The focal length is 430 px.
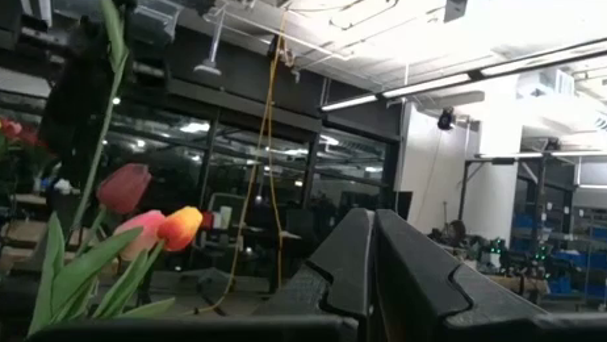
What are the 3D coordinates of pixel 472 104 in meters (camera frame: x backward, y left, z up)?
(-5.045, -2.071, 0.814)

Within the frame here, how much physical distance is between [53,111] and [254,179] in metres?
4.28

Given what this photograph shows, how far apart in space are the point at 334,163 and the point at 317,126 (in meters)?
0.48

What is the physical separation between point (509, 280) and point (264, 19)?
118.96 inches

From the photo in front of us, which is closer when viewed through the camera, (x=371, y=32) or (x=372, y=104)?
(x=371, y=32)

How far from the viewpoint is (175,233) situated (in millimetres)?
382

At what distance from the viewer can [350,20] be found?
3833 millimetres

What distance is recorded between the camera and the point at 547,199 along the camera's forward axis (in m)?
4.79

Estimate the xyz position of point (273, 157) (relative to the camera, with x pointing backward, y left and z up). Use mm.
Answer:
(-4951, 327, 163)

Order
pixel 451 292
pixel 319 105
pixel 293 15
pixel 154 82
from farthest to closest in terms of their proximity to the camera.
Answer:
pixel 319 105 > pixel 293 15 > pixel 154 82 > pixel 451 292

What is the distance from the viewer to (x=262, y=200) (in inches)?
191.18

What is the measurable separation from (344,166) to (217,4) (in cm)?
235.8

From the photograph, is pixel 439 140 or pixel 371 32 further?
pixel 439 140

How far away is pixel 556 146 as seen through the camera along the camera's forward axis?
15.983 ft

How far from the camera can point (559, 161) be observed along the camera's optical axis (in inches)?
191.22

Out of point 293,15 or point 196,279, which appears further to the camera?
point 196,279

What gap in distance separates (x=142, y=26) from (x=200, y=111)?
105.6 centimetres

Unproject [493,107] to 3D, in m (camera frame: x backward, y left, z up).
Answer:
(-4.868, -2.258, 0.758)

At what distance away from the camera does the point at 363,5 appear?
11.742ft

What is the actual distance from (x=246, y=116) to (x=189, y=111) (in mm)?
612

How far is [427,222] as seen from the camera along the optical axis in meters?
4.81

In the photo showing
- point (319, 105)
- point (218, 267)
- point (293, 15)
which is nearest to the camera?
point (293, 15)

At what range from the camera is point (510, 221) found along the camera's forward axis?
4.68 m
